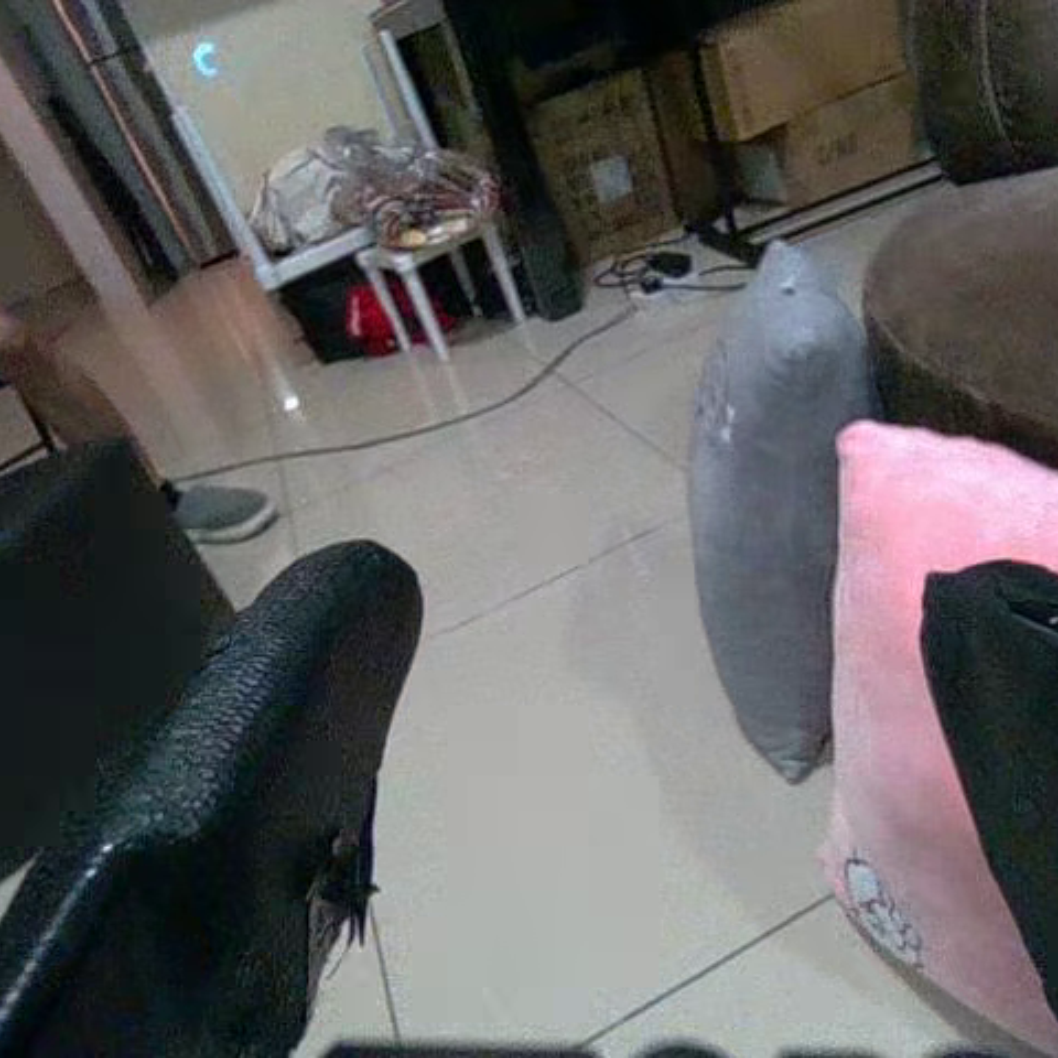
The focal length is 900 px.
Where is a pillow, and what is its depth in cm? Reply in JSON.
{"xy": [787, 380], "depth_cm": 61.4}
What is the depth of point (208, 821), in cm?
6.1
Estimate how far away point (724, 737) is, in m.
0.87
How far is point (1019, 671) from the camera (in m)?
0.08
